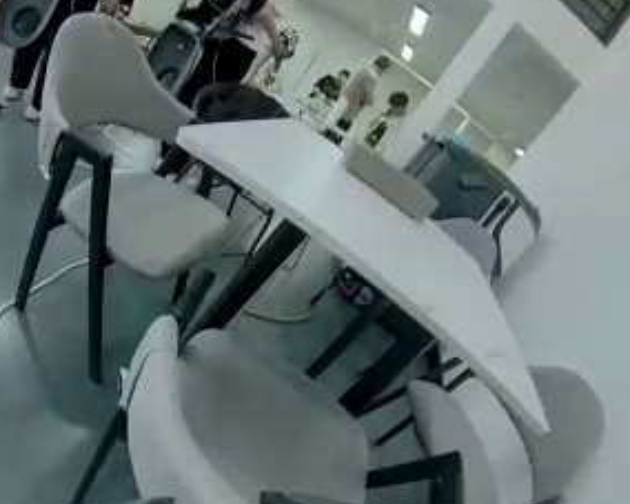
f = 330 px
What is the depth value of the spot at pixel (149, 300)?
Approximately 1081 millimetres.
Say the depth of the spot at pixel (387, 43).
Approximately 5112 millimetres.
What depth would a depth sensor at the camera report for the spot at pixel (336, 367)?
Approximately 1473 millimetres.
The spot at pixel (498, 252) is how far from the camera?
Approximately 1837 millimetres.
